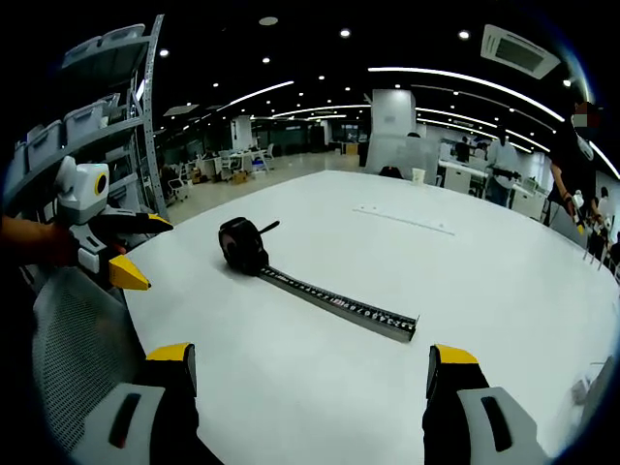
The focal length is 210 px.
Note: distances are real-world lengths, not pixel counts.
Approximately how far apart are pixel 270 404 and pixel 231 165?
4961 millimetres

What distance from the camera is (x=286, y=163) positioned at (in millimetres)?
4895

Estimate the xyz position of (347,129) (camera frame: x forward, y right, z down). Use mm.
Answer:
(5061, 964, -3300)

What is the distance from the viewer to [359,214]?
52.7 centimetres

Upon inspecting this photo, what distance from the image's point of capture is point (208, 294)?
0.284m

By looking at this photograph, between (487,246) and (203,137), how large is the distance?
21.362ft

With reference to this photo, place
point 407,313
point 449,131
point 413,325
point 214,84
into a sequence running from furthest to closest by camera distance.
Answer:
1. point 449,131
2. point 214,84
3. point 407,313
4. point 413,325

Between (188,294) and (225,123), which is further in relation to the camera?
(225,123)

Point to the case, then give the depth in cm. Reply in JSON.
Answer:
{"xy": [243, 242], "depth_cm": 30.3}

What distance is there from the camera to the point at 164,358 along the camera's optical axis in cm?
6.9

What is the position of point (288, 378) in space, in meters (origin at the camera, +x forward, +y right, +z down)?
(0.173, -0.025, 0.131)

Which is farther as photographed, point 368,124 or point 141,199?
point 368,124

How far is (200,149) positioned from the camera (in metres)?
4.799

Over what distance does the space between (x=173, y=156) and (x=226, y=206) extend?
5.738 m

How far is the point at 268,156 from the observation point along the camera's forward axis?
4912mm

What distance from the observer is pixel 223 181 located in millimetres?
4323

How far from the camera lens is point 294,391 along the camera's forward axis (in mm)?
160

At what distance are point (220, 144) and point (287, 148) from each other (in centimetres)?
201.8
